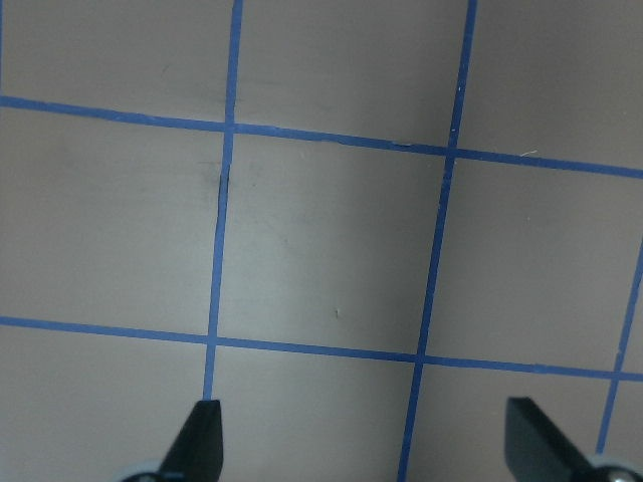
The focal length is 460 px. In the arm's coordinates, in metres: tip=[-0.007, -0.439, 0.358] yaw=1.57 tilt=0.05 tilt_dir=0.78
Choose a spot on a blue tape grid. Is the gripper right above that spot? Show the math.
Blue tape grid: at (228, 128)
Going straight down, the gripper lands at: (323, 248)
Gap right in the image ≈ -0.100 m
Gap up in the image ≈ 0.131 m
Image right, in the arm's axes = (cos(yaw), sin(yaw)) = (cos(1.57), sin(1.57)) = (0.001, 1.000)
Image up, in the arm's axes = (-sin(yaw), cos(yaw)) = (-1.000, 0.001)
Move = gap right * image right + gap up * image up = -0.100 * (0.001, 1.000) + 0.131 * (-1.000, 0.001) = (-0.131, -0.100) m
Goal = tip + move = (-0.007, -0.439) + (-0.131, -0.100) = (-0.138, -0.539) m
Length of the move = sqrt((-0.131)^2 + (-0.100)^2) = 0.165 m
Lined up (within 0.02 m)? 0.165 >= 0.02, so no
